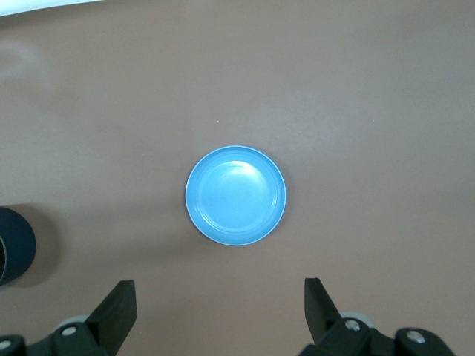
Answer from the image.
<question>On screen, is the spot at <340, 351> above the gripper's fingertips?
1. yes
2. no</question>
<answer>2</answer>
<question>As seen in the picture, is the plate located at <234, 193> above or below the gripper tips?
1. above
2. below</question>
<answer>1</answer>
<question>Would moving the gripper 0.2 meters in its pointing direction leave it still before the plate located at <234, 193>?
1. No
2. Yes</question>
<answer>2</answer>
